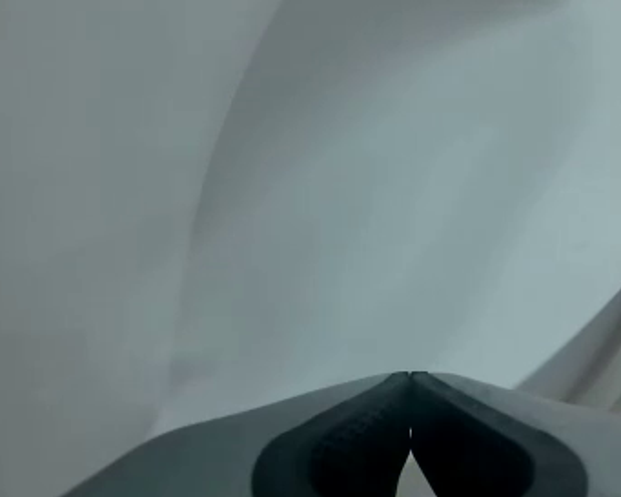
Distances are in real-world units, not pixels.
The estimated distance from the spot at pixel (450, 261) to the spot at pixel (465, 30) is 22.2 centimetres.
Between the spot at pixel (448, 197) and the spot at pixel (499, 415), the one that comes first in depth is the spot at pixel (499, 415).
The distance between the lens and the spot at pixel (181, 97) is 22.6 centimetres.
The actual distance between the spot at pixel (448, 197) and the spot at pixel (181, 97) is close to 25.5 centimetres.
Measured from the camera, the spot at pixel (221, 179) is 25.6 centimetres away.
The range from the camera to the spot at pixel (547, 15) is 14.8 centimetres.
